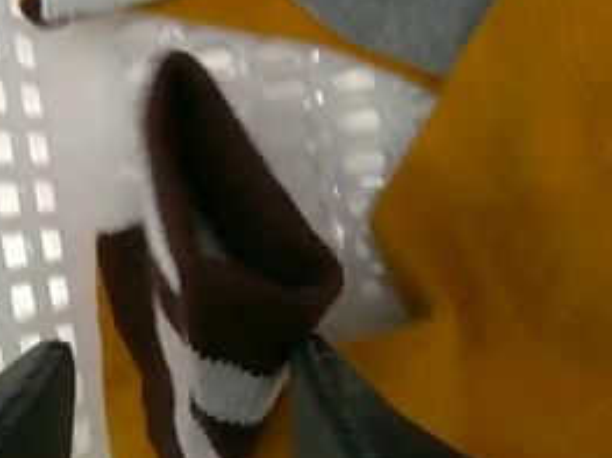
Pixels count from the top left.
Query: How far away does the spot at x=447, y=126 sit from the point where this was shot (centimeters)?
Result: Approx. 19.4 cm.
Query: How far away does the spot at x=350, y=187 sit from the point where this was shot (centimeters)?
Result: Approx. 21.2 cm.
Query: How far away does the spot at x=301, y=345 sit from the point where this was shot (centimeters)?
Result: Approx. 13.6 cm.
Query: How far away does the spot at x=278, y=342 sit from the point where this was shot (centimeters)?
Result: Approx. 15.6 cm.
